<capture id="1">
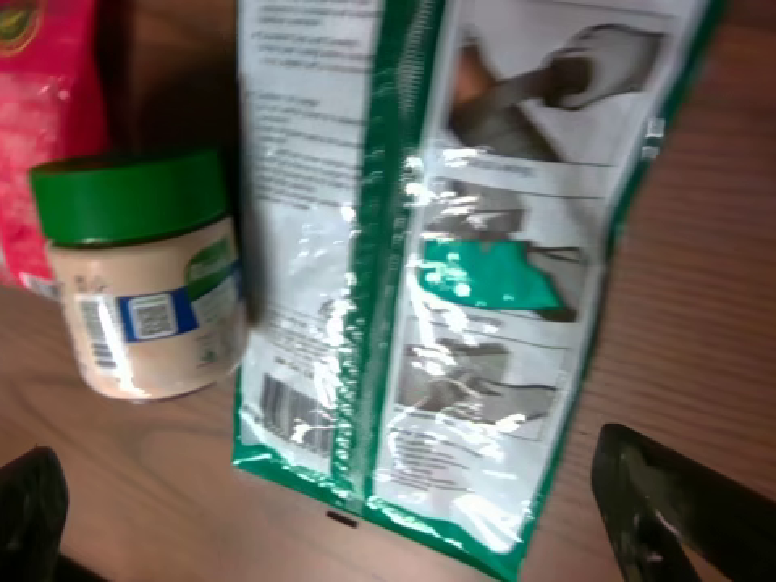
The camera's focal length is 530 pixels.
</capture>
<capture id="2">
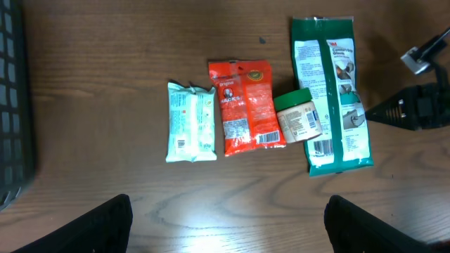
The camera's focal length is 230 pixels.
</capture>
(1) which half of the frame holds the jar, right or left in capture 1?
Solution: Left
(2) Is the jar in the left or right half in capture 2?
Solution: Right
